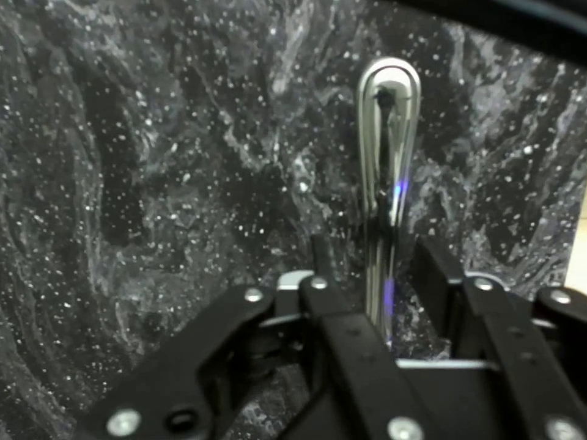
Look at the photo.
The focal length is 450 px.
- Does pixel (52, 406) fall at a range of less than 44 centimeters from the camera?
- Yes
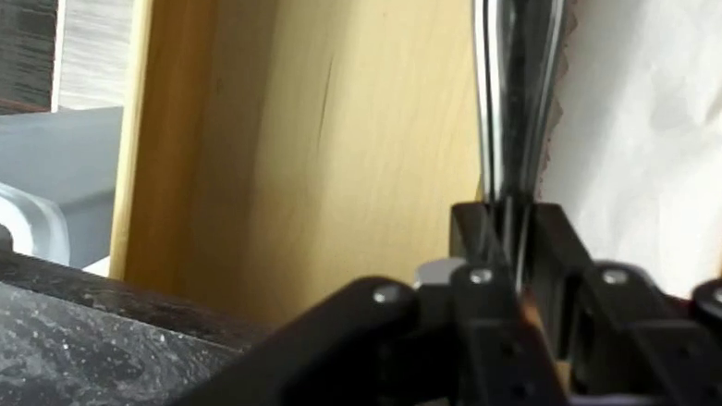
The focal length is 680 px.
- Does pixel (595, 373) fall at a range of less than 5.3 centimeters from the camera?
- No
